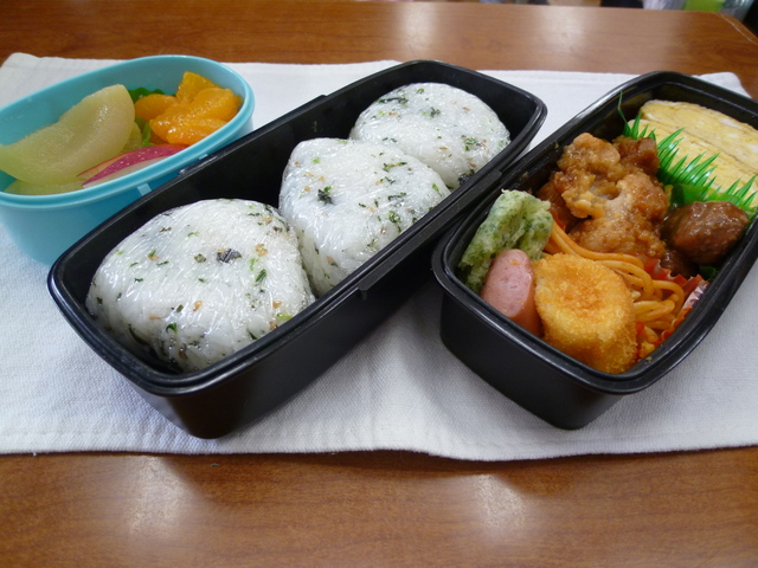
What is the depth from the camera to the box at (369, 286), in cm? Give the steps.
Edges: (114, 369), (528, 92)
Physical size across the line of sight ≈ 20.8 cm
Size in the image = √((528 − 114)² + (369 − 92)²) = 498 px
Focal length ≈ 530 px
Distance = focal length × physical size ÷ size in the image = 530 × 20.8 ÷ 498 = 22.1 cm
